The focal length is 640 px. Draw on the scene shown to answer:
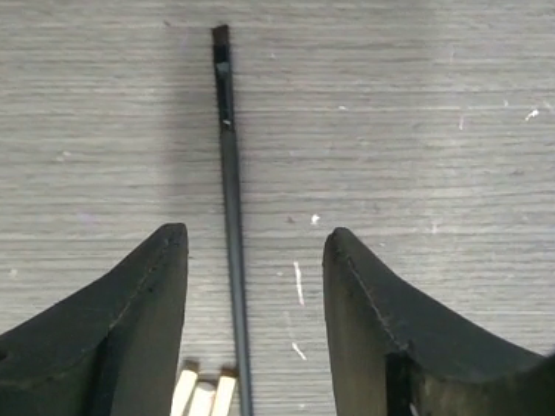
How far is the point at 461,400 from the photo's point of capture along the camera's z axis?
0.050 metres

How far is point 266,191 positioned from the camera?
9.11 inches

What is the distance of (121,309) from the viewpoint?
9.4 cm

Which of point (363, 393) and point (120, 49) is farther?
point (120, 49)

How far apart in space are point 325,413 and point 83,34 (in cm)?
16.6

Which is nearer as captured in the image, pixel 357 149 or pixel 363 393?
pixel 363 393

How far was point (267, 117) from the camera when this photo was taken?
226 mm

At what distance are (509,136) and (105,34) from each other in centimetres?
14.8

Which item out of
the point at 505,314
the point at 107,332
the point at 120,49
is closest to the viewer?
the point at 107,332

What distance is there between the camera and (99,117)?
8.85 inches

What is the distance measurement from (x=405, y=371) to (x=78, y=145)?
7.26 inches

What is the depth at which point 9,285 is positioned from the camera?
0.236 metres

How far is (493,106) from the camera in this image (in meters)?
0.227

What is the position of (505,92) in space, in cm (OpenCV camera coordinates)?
(8.1, -4.1, 22.6)

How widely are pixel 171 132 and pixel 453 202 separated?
10.5 cm

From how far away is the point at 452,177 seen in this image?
232 mm

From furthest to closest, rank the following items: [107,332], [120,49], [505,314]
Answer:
[505,314]
[120,49]
[107,332]

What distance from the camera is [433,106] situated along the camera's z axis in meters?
0.227

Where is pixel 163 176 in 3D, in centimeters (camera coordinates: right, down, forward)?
(-4.1, -1.2, 23.0)

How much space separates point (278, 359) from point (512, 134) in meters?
0.119

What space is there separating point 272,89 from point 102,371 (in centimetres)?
16.3

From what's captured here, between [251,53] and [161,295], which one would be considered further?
[251,53]

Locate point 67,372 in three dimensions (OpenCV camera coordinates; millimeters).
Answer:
(-21, 17, 65)
